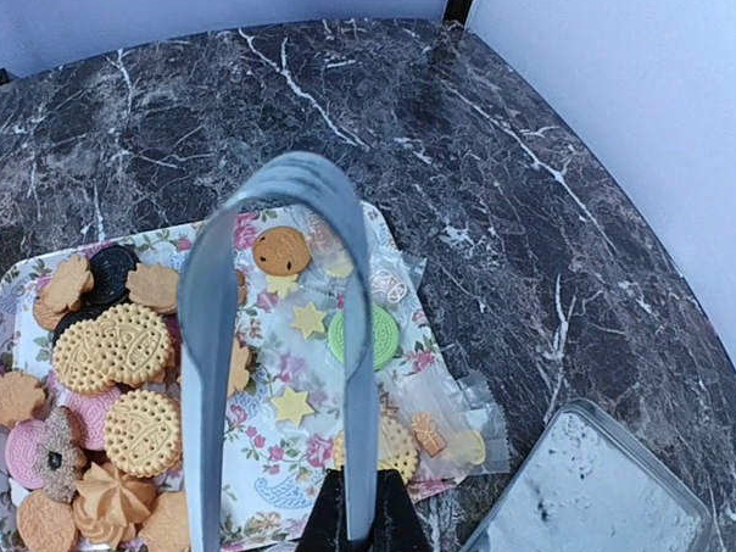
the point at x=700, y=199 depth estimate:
13 inches.
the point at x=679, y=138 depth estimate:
14 inches.
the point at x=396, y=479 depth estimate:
3 inches.
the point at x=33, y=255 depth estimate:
10 inches.
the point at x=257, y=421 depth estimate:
9 inches.
